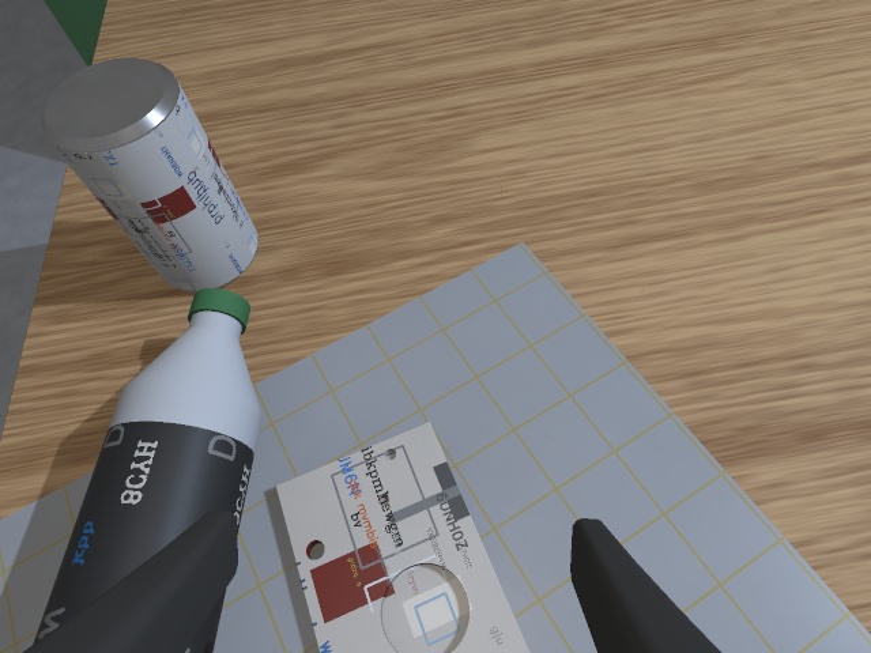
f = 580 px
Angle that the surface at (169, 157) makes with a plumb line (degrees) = 0
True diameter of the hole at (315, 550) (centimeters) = 1
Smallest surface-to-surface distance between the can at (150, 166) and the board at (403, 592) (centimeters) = 14
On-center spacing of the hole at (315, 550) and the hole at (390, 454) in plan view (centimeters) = 6
